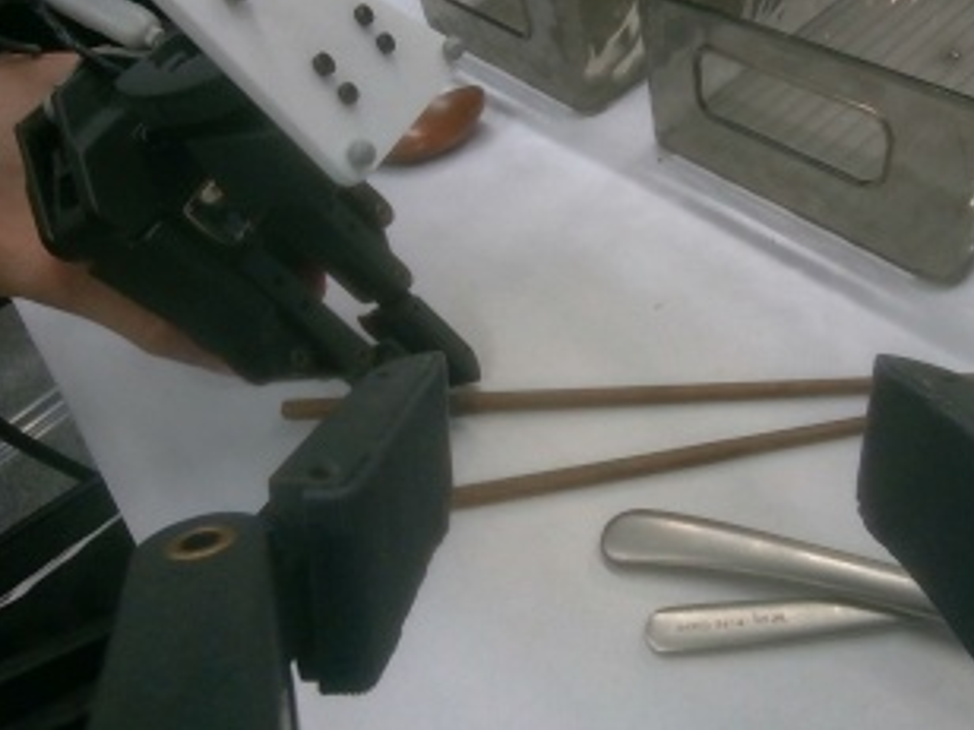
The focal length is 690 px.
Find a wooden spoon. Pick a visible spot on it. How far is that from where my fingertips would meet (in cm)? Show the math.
Where the fingertips would meet: pixel (648, 391), depth ≈ 11.2 cm
Wooden spoon: pixel (444, 127), depth ≈ 33.5 cm
Forward = object depth − fingertip depth = 33.5 − 11.2 = 22.3 cm
Right of the fingertips ≈ -8.2 cm
Down from the fingertips ≈ -11.6 cm
Distance = √(forward² + right² + down²) = √(22.3² + (-8.2)² + (-11.6)²) = 26.4 cm
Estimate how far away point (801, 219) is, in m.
0.279
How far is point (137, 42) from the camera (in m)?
0.174
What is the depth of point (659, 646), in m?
0.190
